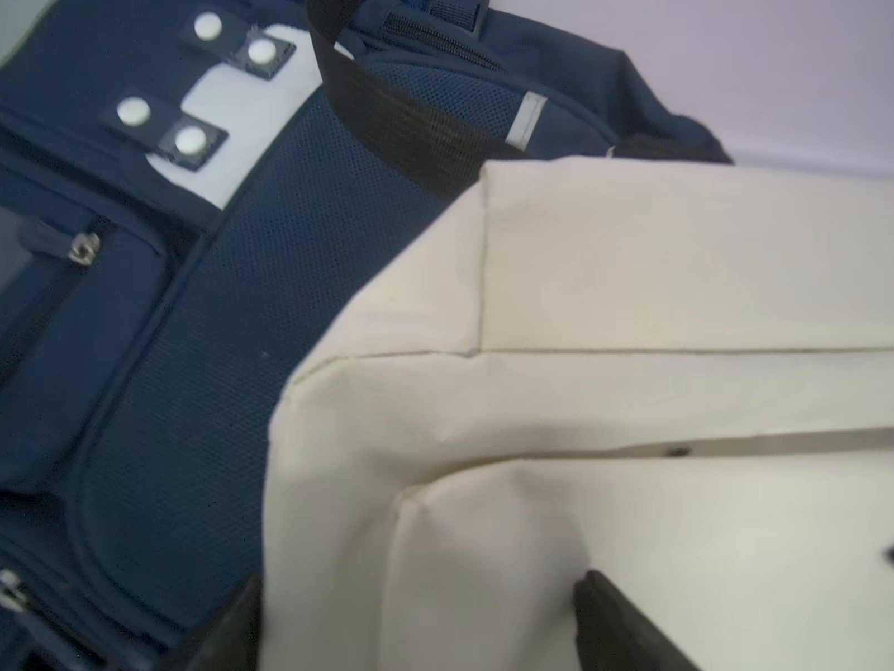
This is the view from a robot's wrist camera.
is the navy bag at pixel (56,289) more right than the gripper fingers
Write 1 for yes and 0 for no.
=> 0
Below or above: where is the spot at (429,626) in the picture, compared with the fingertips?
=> below
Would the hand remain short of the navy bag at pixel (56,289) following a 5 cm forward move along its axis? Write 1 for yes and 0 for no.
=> 1
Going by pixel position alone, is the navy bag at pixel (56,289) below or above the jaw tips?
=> above
